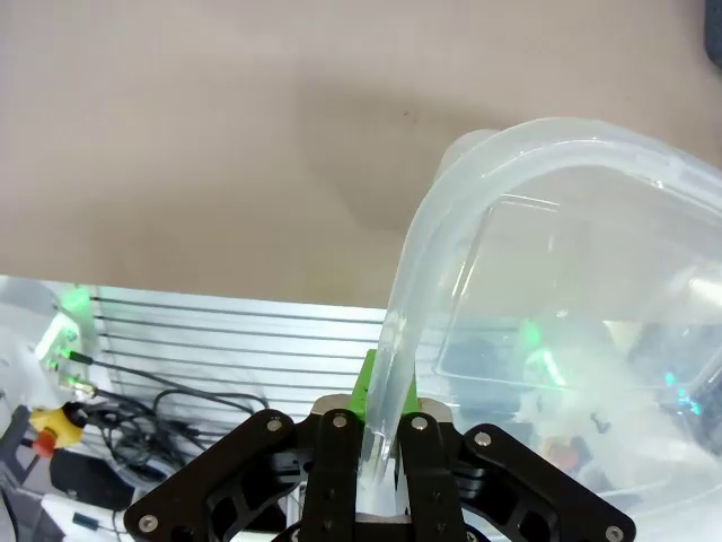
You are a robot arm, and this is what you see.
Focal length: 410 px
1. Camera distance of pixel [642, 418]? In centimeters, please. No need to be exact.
25
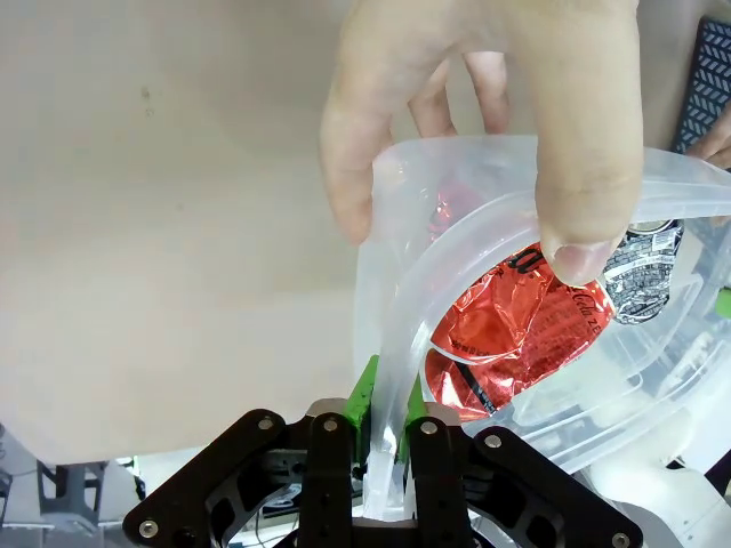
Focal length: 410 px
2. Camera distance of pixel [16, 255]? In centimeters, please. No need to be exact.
25
